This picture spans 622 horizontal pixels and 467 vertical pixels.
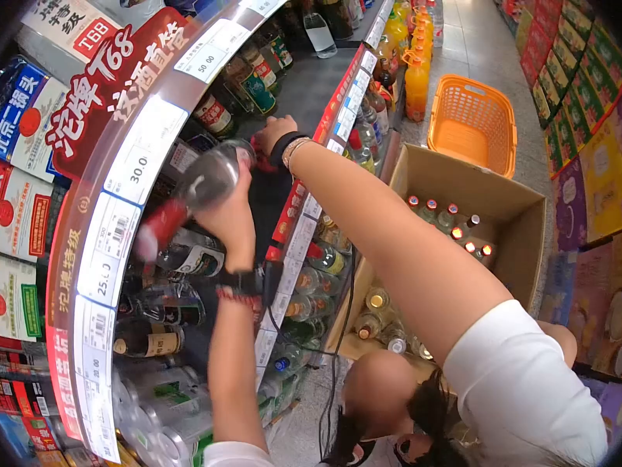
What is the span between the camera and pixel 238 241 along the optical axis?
304 mm

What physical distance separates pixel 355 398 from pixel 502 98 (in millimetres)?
1058

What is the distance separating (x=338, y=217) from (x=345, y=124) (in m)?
0.309

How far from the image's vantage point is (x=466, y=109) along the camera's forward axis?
0.735m

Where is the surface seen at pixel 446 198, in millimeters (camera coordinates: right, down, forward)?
(432, -116, 673)

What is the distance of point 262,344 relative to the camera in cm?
39.7

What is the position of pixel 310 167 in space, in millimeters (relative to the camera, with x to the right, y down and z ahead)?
(0, -80, 283)

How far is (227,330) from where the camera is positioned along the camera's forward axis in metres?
0.286

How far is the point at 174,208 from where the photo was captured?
184mm

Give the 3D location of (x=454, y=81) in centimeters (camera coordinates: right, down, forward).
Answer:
(53.7, -57.7, 64.1)

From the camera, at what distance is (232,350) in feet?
0.918

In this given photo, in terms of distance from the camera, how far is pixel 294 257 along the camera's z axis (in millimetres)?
425

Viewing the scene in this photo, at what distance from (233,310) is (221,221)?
118mm

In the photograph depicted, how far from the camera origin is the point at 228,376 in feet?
0.866

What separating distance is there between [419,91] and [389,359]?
3.103 feet

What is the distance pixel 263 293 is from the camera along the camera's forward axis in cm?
34.1
